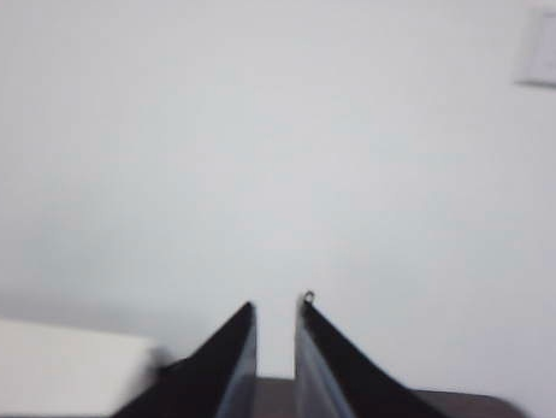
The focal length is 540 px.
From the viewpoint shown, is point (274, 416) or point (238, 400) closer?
point (238, 400)

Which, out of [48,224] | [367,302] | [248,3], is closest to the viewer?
[248,3]

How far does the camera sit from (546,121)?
27.32 inches

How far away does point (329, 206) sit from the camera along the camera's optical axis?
0.74 metres

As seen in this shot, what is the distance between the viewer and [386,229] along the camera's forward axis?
29.48 inches

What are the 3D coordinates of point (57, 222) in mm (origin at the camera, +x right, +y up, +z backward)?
(-299, -18, -741)

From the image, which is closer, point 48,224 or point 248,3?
point 248,3

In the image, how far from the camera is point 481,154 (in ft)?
2.33

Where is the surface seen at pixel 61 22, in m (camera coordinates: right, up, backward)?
(-0.263, 0.227, -0.666)

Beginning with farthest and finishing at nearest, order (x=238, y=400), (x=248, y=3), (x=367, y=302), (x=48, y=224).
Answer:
(x=367, y=302), (x=48, y=224), (x=248, y=3), (x=238, y=400)

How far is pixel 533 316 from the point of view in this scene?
0.79 metres

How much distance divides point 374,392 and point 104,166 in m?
0.68

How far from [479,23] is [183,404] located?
0.68 meters

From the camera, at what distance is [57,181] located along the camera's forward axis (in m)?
0.72

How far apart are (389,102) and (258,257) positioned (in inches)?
10.81

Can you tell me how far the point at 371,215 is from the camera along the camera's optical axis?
2.431 feet

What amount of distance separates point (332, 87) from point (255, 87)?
0.10 m

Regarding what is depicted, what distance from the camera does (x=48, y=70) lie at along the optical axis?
2.237 ft

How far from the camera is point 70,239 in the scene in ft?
2.45

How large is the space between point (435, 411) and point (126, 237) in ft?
2.31

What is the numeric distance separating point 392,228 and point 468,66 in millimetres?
230

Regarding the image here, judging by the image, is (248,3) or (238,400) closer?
(238,400)

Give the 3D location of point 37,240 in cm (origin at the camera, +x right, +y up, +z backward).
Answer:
(-32.8, -4.3, -74.8)
